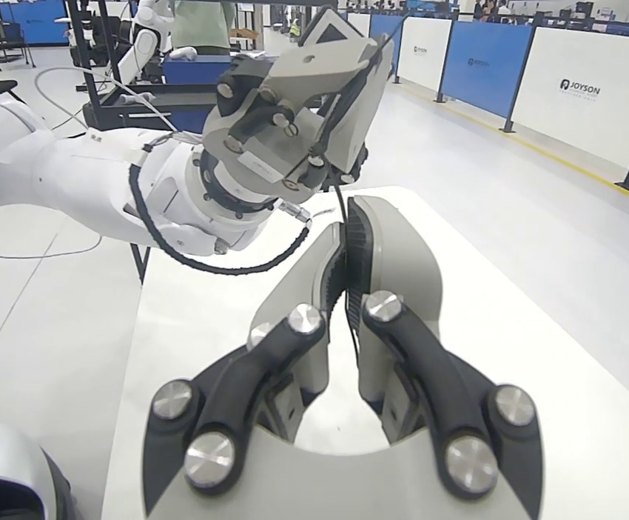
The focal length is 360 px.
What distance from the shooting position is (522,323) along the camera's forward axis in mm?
526

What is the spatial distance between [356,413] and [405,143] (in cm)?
354.9

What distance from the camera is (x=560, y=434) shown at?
0.39 metres

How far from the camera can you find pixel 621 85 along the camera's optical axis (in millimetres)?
2607

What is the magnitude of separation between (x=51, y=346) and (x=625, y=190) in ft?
12.82

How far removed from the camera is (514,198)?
101.16 inches

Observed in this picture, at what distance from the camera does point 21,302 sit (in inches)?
61.55

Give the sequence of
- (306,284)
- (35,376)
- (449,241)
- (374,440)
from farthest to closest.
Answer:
(35,376) > (449,241) > (374,440) > (306,284)

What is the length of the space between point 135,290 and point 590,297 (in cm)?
219.5

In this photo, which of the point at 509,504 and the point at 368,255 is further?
the point at 368,255

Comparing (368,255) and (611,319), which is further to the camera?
(611,319)

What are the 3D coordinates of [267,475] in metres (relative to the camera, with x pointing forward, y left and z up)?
(0.064, 0.008, -0.037)

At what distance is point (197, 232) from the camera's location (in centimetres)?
29.7

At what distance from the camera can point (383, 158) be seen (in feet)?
10.38

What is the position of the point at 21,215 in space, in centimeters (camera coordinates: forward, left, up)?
(216.2, 179.3, 26.3)

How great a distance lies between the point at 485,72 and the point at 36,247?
4.73 metres

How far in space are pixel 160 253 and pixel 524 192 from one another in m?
2.82

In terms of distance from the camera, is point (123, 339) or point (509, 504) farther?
point (123, 339)

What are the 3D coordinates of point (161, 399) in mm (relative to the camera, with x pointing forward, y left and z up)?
(75, 30, -28)

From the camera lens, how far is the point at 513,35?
349.9 cm

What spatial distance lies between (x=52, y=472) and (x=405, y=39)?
6334 mm

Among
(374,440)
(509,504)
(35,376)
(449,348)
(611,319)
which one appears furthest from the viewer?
(611,319)

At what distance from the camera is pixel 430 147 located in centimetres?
345.0
